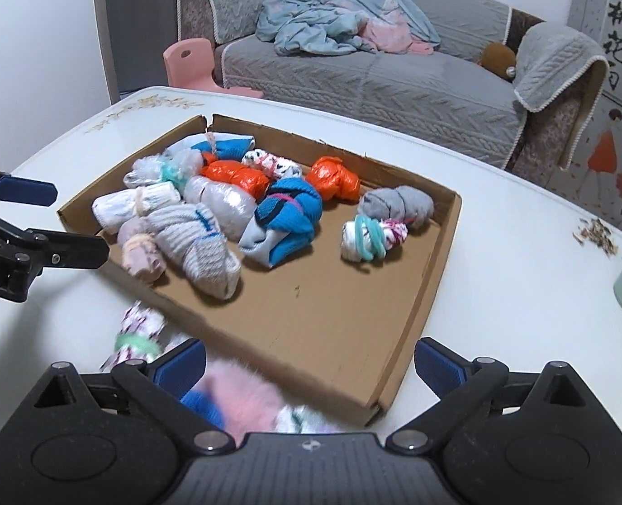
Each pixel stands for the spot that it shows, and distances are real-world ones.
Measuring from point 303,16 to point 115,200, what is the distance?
3.803 feet

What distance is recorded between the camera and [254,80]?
1.117m

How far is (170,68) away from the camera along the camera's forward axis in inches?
36.35

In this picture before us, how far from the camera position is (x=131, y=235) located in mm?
235

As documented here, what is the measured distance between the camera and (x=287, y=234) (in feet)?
0.826

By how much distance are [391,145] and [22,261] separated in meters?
0.421

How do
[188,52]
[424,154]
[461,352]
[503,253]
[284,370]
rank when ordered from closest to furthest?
[284,370] → [461,352] → [503,253] → [424,154] → [188,52]

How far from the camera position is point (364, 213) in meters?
0.279

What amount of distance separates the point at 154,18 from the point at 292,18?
1.043 meters

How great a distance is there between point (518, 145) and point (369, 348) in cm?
104.6

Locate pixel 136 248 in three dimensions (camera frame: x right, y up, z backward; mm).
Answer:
(-129, 4, -226)

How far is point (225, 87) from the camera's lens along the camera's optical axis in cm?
117.4

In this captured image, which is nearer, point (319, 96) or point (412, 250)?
point (412, 250)

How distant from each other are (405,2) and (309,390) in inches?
61.72

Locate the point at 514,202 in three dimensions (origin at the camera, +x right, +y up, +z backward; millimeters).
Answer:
(251, 65, -359)

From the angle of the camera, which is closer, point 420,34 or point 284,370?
point 284,370

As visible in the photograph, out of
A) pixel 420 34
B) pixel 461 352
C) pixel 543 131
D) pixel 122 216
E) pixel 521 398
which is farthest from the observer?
pixel 420 34

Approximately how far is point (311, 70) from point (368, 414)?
3.653 ft

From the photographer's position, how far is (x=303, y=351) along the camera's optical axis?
0.210 m

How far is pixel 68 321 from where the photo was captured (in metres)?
0.213

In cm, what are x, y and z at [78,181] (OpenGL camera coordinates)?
(-29.3, 9.3, -34.4)

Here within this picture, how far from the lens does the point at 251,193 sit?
11.25 inches

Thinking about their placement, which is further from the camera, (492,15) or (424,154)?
(492,15)
